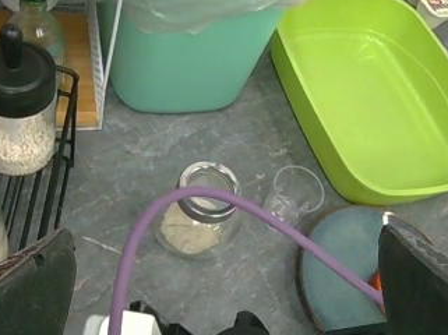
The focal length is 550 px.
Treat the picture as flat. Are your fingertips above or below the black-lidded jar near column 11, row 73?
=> In the picture, the fingertips are below the black-lidded jar near column 11, row 73.
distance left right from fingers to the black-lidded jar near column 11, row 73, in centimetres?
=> It's 15.9 centimetres to the left.
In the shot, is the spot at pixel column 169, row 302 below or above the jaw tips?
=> The spot at pixel column 169, row 302 appears below the jaw tips in the shot.
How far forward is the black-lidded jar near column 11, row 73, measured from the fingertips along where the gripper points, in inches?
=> The black-lidded jar near column 11, row 73: 9.1 inches.
